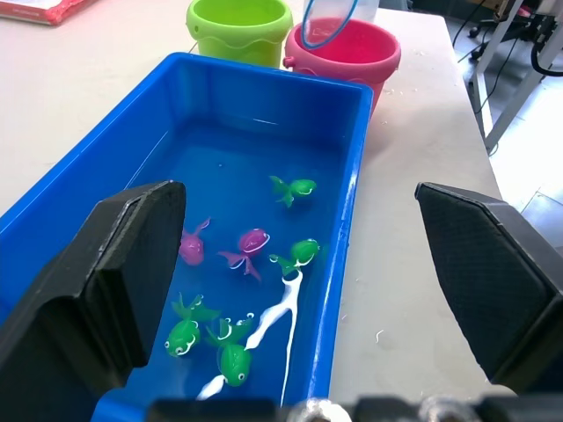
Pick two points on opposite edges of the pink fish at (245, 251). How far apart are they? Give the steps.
Physical size ~ 3.1 cm
Edge pixels: (239, 265), (256, 228)
Size in pixels = sqrt((256 - 239)**2 + (265 - 228)**2) = 41 px
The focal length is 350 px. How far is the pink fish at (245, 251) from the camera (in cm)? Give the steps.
Depth = focal length * physical size / size in pixels = 350 * 3.1 / 41 = 26.5 cm
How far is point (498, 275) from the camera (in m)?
0.067
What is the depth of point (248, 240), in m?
0.258
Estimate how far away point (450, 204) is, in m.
0.083
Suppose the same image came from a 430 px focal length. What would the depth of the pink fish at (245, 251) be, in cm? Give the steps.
Depth = focal length * physical size / size in pixels = 430 * 3.1 / 41 = 32.5 cm
